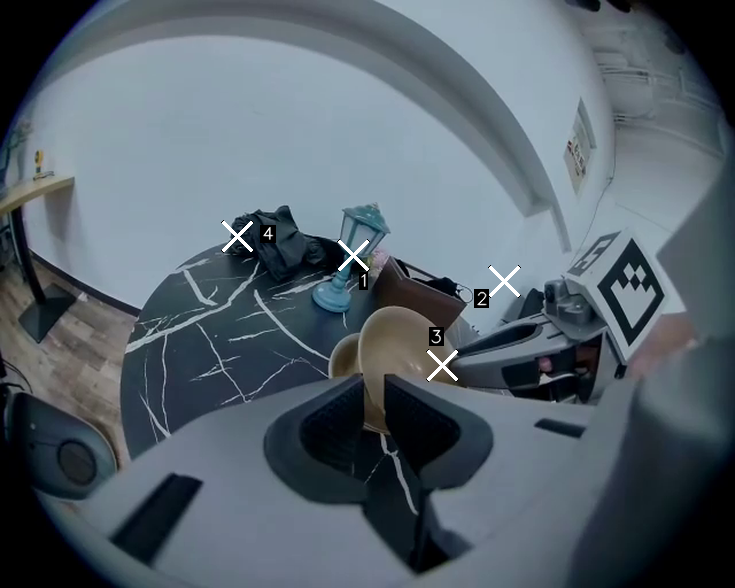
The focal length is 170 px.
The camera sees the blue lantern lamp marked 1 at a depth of 27.0 cm.
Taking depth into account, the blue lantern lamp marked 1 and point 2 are 121.1 cm apart.
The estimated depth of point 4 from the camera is 27.3 cm.
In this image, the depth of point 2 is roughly 101.8 cm.
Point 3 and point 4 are 38.9 cm apart.
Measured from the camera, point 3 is 15.9 cm away.
